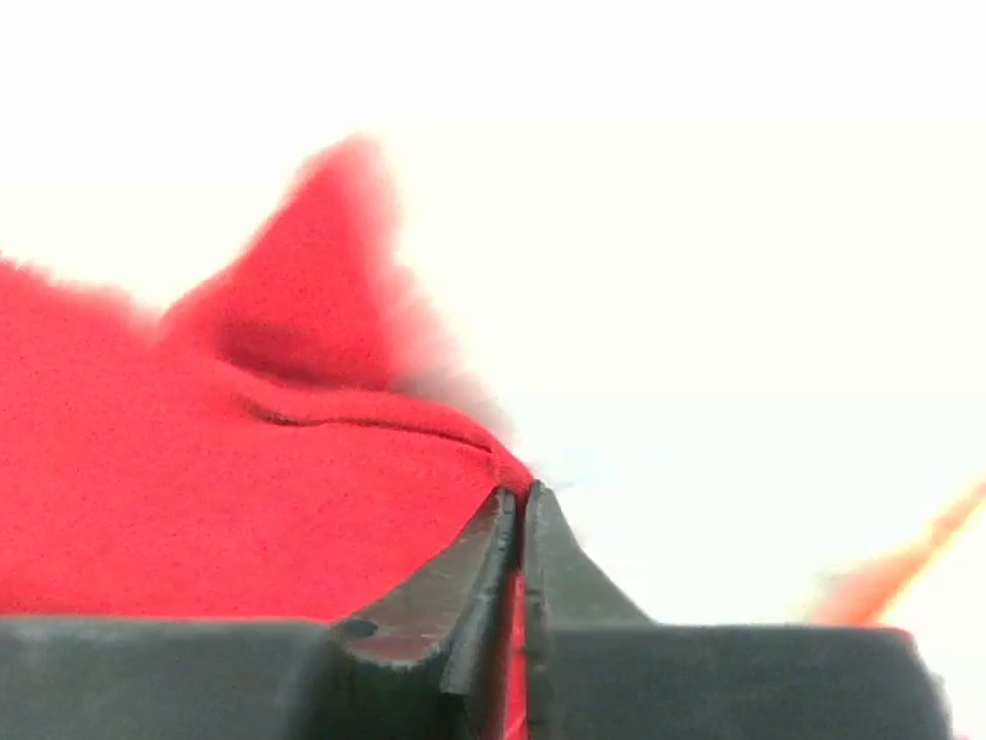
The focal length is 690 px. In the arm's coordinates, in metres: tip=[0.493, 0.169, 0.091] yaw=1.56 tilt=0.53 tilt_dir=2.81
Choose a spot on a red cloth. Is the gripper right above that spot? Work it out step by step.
Red cloth: pixel (212, 462)
Going straight down, the gripper lands at: (488, 385)
Error right in the image ≈ -0.085 m
Error up in the image ≈ -0.017 m
Image right, in the arm's axes = (cos(yaw), sin(yaw)) = (cos(1.56), sin(1.56)) = (0.011, 1.000)
Image up, in the arm's axes = (-sin(yaw), cos(yaw)) = (-1.000, 0.011)
Move = error right · image right + error up · image up = -0.085 · (0.011, 1.000) + (-0.017) · (-1.000, 0.011) = (0.016, -0.085) m
Target = tip + move = (0.493, 0.169) + (0.016, -0.085) = (0.509, 0.084) m
Distance to move = √(0.016² + (-0.085)²) = 0.086 m
Lined up (within 0.02 m)? 0.086 ≥ 0.02, so no
